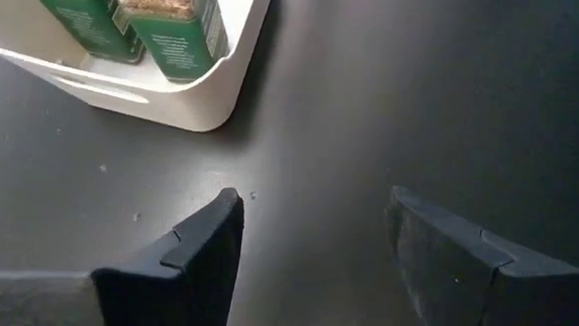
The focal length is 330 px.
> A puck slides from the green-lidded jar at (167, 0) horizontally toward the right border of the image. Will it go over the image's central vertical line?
yes
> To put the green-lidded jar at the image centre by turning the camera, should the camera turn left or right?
left
